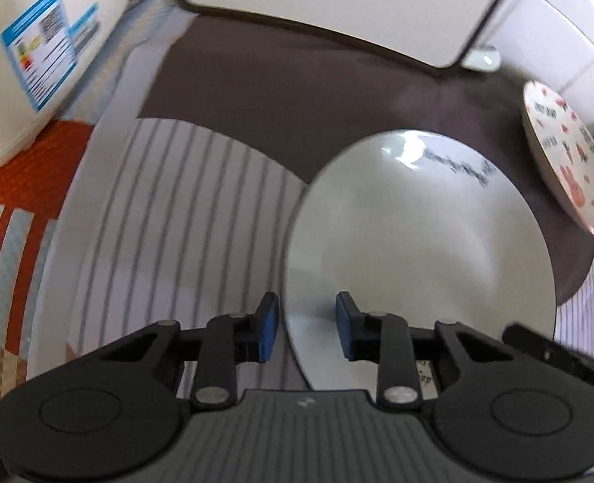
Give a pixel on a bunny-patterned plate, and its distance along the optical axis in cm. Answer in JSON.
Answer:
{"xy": [568, 163], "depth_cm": 32.7}

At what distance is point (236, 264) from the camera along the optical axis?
0.198 metres

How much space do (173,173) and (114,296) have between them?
9.1 centimetres

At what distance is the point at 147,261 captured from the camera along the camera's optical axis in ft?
0.606

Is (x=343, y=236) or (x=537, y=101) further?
(x=537, y=101)

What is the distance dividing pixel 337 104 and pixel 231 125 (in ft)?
0.331

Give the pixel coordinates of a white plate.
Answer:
(420,241)

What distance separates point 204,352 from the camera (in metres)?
0.080

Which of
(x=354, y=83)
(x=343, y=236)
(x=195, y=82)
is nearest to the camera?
(x=343, y=236)

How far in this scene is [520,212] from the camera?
216mm

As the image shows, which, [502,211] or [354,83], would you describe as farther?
[354,83]

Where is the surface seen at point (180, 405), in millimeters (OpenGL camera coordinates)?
(-24, -34, -59)

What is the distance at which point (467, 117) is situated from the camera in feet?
1.006

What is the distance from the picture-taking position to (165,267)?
0.187 metres

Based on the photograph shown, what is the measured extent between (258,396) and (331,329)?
10.4 centimetres

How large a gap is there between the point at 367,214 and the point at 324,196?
0.107 feet

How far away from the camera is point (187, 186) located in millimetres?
207

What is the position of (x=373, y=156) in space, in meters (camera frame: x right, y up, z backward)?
(0.050, 0.055, -0.205)

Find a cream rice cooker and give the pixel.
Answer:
(20, 47)

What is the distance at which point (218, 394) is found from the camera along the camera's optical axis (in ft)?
0.208
